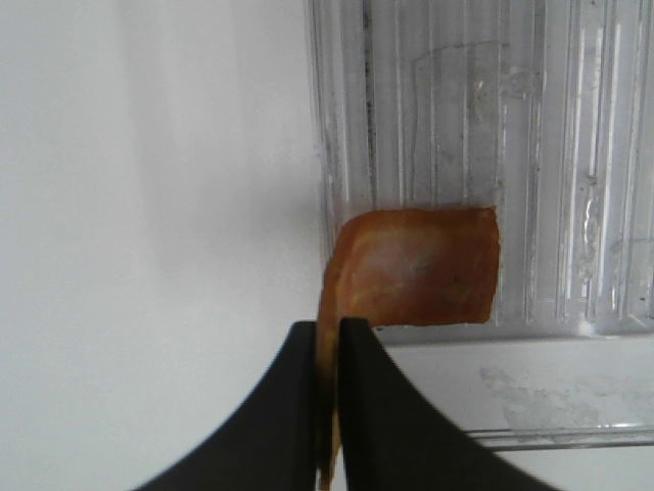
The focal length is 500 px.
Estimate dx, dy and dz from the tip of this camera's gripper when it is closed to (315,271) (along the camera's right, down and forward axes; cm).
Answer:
(-0.4, -1.4, 6.3)

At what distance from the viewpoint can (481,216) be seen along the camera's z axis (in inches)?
6.87

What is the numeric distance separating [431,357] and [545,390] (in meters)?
0.045

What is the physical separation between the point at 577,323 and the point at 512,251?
0.038 m

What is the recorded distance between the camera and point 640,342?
7.40 inches

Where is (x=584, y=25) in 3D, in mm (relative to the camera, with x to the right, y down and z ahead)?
(82, -63, 162)

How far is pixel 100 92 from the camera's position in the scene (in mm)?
170

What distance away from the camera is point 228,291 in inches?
7.33

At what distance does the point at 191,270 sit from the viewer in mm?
184

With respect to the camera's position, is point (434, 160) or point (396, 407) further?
point (434, 160)

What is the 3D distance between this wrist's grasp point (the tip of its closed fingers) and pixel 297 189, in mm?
72

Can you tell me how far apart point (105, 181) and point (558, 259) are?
0.162m

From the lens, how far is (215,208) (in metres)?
0.179

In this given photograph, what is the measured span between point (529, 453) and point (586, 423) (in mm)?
24

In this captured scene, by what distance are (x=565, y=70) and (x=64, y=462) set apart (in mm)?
237

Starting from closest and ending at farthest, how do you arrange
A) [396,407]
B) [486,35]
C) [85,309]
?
1. [396,407]
2. [486,35]
3. [85,309]

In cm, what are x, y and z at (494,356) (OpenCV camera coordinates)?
(6.3, 5.0, 19.0)

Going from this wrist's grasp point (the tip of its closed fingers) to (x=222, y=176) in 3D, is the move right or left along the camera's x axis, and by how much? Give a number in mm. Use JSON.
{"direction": "left", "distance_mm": 36}

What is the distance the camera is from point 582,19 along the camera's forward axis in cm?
16.2

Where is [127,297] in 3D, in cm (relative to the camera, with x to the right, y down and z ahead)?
(-7.3, 2.7, 18.7)

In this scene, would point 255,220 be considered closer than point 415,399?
No

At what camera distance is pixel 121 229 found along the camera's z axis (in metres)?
0.181

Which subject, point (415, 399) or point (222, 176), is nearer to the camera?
point (415, 399)

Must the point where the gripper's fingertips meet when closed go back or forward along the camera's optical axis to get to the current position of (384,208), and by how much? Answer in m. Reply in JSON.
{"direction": "forward", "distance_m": 0.057}

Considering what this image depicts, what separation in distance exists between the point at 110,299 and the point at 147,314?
0.014 meters

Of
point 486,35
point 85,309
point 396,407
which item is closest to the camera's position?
point 396,407

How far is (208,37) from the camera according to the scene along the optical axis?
0.543ft
